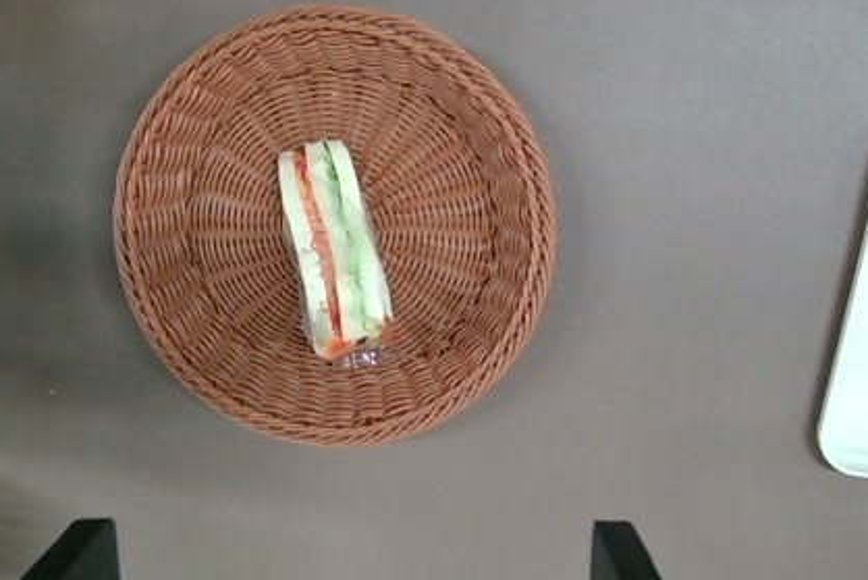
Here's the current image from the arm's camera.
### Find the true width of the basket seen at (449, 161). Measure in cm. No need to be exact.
approx. 29 centimetres

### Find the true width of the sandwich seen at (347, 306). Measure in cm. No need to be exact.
approx. 5 centimetres

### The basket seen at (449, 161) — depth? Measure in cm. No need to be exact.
approx. 56 centimetres

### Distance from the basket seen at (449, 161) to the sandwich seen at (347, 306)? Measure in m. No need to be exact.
approx. 0.14 metres

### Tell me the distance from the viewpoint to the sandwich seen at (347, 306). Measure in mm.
approx. 482 millimetres

